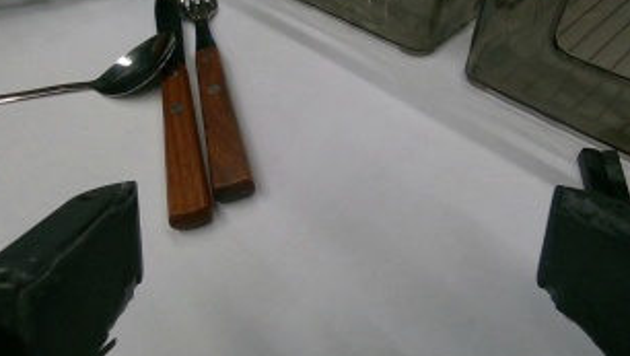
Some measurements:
Input: camera to pixel (373, 110) distance pls
(Unit: centimeters) Format: JSON
Output: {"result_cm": 20.6}
Input: Guess how far pixel (587, 110) is from the lens. (Unit: centimeters) Format: JSON
Output: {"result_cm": 17.9}
Input: How far back from the lens is pixel (231, 42)? (Unit: centimeters) Format: JSON
Output: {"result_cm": 24.8}
Input: How far from the fork @ (213, 105) is pixel (587, 110)? (Unit: centimeters) Format: JSON
Output: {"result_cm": 15.4}
Input: How much further from the lens than pixel (248, 319) is the fork @ (213, 105)? (Unit: centimeters) Format: JSON
Output: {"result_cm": 5.3}
Input: How far away does pixel (486, 93) sit from the point where this was shot? (Unit: centimeters) Format: JSON
Output: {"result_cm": 20.8}
